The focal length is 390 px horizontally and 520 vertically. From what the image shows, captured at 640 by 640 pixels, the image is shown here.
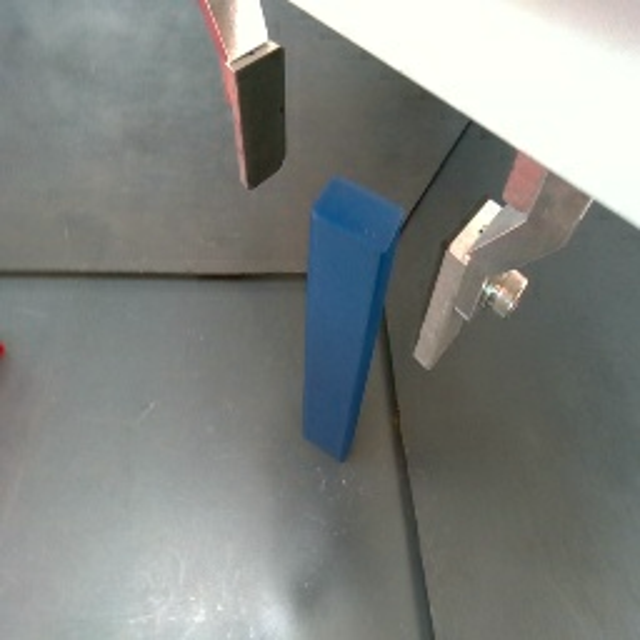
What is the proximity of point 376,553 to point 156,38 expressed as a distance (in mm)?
314

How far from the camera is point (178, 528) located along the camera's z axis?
0.237m

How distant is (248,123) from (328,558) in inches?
7.50

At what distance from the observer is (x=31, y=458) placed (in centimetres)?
25.2

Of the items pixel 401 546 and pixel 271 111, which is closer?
pixel 271 111

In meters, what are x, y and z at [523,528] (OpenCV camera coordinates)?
(0.106, 0.078, 0.195)

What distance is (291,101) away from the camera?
1.001 ft

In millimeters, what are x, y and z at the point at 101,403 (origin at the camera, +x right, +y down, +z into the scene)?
(-148, 43, 272)

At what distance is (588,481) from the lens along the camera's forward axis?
18.3cm

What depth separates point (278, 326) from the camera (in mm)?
310

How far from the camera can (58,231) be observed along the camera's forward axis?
311mm

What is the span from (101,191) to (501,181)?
0.990ft

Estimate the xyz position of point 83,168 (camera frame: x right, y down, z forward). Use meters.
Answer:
(-0.180, -0.091, 0.305)

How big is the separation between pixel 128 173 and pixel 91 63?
6.5 cm

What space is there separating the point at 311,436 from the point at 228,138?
0.183m

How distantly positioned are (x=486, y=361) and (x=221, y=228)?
210 millimetres

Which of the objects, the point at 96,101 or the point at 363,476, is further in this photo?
the point at 96,101

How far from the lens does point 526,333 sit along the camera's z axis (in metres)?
0.226

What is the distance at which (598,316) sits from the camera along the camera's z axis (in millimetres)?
203

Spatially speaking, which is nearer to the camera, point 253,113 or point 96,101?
point 253,113

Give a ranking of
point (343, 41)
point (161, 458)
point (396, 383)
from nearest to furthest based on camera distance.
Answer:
point (161, 458) < point (396, 383) < point (343, 41)

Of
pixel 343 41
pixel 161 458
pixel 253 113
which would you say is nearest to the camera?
pixel 253 113

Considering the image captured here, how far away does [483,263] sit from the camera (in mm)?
99
